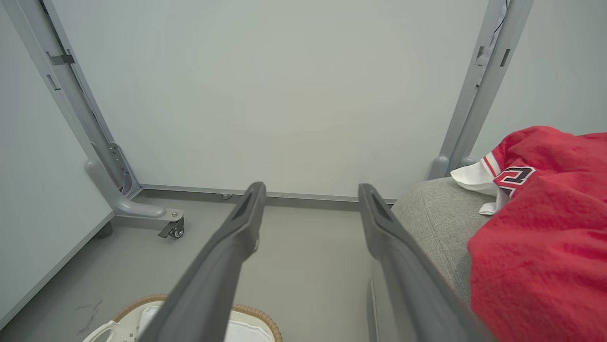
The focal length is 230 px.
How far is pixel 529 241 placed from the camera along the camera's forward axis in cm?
16.4

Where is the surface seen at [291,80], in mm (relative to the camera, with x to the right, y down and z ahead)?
(-26, -215, 557)

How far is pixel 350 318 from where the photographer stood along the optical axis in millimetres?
507

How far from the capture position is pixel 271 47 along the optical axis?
521mm

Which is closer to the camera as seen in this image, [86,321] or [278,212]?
[86,321]

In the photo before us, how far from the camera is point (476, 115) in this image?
1.814ft

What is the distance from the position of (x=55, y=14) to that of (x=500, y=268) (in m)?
0.94

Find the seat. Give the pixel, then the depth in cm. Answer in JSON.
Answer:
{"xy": [436, 218], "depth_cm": 30.8}

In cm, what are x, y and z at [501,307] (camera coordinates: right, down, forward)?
(14.3, 9.8, 15.9)

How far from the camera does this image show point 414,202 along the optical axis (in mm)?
358

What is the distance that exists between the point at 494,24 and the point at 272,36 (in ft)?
1.51

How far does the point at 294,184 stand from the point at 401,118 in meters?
0.36

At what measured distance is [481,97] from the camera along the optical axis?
0.53 m

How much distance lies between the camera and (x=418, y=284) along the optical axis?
6.4cm

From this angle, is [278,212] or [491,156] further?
[278,212]

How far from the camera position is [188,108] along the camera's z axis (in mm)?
625

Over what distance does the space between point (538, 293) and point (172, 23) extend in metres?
0.71

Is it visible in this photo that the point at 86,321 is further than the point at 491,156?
Yes
